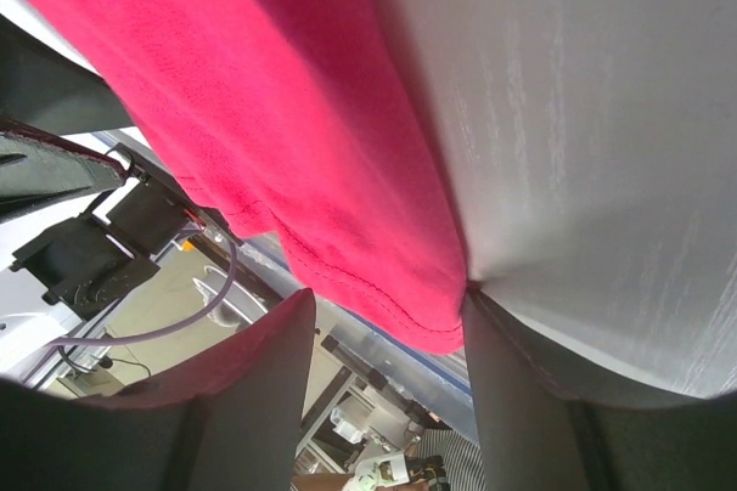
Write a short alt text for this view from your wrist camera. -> Gripper at the edge of bright pink cloth
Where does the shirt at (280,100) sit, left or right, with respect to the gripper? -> Left, that's it.
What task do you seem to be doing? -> Handling or folding a piece of cloth
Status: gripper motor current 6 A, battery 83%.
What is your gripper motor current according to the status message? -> The gripper motor current is 6 A.
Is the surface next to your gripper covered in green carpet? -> No, it is a smooth, pale grey surface.
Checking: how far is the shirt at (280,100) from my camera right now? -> Approximately 10.3 centimetres.
